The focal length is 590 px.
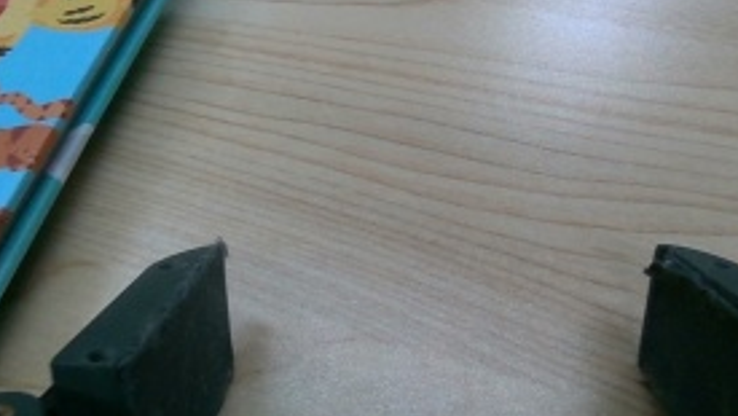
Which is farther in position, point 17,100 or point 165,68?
point 165,68

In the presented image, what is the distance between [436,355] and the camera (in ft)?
0.333

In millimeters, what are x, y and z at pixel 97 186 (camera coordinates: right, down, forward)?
(-57, -4, 125)

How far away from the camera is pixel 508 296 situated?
10.7 cm

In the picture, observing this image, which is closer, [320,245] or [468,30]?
[320,245]

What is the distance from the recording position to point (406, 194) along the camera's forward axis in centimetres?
12.1

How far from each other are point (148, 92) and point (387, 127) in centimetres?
5.7

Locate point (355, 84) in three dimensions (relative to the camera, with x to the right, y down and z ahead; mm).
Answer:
(-3, -28, 138)

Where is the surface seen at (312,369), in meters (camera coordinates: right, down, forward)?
(-0.010, 0.028, 0.101)

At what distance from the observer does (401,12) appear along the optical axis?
151mm

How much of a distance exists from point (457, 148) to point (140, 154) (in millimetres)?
69

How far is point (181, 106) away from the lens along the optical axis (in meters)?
0.136

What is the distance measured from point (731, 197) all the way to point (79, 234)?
0.132 metres

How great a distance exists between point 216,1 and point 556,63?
0.288ft

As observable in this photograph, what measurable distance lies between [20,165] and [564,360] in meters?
0.100

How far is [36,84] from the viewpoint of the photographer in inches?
4.44

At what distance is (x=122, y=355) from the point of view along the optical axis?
0.061 meters

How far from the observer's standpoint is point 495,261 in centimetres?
11.1

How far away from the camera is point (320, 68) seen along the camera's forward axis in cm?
14.1

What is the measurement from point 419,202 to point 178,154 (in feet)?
0.175

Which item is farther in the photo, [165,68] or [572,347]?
[165,68]
